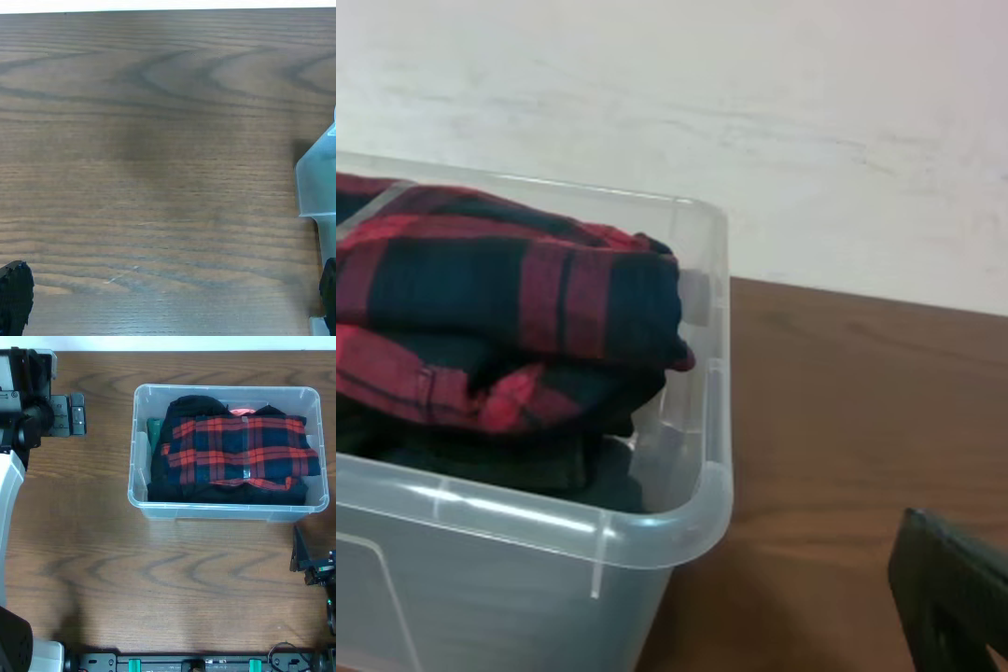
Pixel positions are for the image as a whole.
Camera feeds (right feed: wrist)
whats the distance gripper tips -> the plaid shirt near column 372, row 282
About 14.7 cm.
